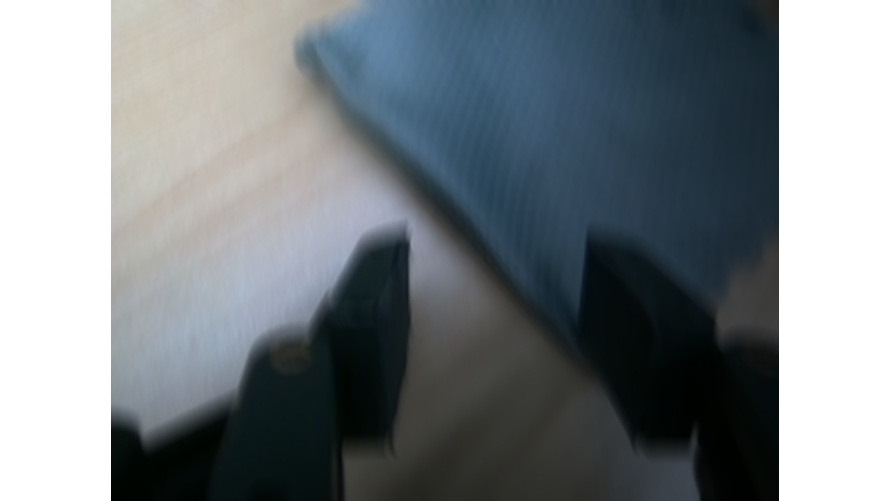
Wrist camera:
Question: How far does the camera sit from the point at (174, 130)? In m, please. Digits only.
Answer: 0.130

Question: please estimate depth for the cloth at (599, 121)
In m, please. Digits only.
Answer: 0.134

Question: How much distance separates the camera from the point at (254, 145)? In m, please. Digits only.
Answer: 0.129

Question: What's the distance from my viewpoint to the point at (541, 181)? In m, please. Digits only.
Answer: 0.125

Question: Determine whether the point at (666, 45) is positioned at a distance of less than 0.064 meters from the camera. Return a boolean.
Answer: false

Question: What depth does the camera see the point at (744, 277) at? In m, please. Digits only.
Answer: 0.118

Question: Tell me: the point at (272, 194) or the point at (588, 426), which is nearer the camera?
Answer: point at (588, 426)

